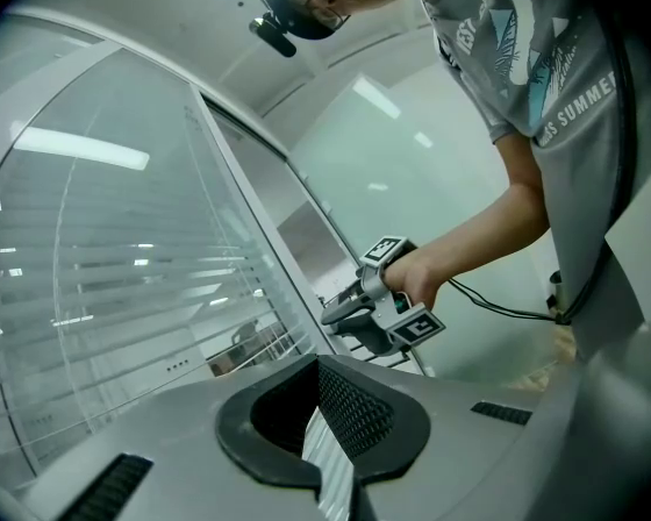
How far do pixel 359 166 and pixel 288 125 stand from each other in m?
1.257

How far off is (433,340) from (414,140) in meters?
1.316

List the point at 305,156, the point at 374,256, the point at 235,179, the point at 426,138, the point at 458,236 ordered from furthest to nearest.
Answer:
the point at 305,156, the point at 426,138, the point at 235,179, the point at 374,256, the point at 458,236

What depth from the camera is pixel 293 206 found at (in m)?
1.479

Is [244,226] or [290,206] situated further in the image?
[290,206]

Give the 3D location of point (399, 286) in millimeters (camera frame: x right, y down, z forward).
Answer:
(96, 33, 218)

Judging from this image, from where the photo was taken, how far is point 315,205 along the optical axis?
1.272 m

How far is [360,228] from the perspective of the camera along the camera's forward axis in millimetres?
1171

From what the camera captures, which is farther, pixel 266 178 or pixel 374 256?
pixel 266 178

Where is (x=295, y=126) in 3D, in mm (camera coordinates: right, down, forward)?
(-300, -1480, 1657)

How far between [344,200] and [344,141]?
1.378 feet

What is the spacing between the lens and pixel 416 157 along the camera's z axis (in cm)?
93.7

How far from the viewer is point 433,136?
0.867 m

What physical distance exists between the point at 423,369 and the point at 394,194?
4.159 ft

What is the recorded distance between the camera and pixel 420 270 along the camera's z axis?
0.655ft

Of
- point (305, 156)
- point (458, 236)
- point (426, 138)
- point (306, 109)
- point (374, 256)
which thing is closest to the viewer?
point (458, 236)

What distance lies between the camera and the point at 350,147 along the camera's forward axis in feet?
3.566

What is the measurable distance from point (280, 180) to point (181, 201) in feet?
4.614

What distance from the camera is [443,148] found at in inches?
33.88

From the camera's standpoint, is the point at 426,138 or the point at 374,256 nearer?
the point at 374,256

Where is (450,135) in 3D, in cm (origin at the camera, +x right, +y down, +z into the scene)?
(76.3, -76.0, 82.8)

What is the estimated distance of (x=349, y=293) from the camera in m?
0.271

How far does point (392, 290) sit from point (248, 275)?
8.69 inches
